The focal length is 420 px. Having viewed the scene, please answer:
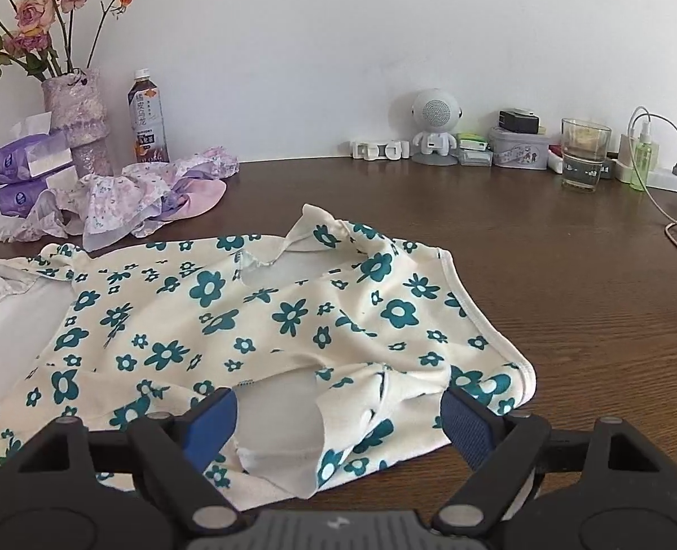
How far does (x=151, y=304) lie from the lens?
304 mm

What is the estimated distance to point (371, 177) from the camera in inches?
25.45

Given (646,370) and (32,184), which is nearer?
(646,370)

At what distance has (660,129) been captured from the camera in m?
0.652

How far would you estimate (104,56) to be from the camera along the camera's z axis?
679mm

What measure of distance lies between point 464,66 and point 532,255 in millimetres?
470

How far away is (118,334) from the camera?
27.4 centimetres

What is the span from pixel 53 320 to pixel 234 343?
0.192 metres

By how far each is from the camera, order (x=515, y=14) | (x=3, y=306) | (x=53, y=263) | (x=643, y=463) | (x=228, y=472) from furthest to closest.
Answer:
(x=515, y=14) → (x=53, y=263) → (x=3, y=306) → (x=228, y=472) → (x=643, y=463)

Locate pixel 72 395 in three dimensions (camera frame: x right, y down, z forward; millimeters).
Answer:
(-170, 75, 223)

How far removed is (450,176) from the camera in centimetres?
64.5

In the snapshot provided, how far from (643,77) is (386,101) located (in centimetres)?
56.6

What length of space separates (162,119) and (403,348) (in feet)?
2.342

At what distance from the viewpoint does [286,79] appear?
2.351 ft

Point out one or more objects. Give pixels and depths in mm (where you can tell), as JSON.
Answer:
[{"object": "brown table", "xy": [594, 294], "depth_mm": 331}, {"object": "glass", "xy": [584, 153]}]

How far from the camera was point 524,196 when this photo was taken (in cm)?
56.4

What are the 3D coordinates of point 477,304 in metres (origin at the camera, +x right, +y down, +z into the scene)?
(0.111, 0.023, 0.326)

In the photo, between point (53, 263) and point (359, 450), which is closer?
point (359, 450)
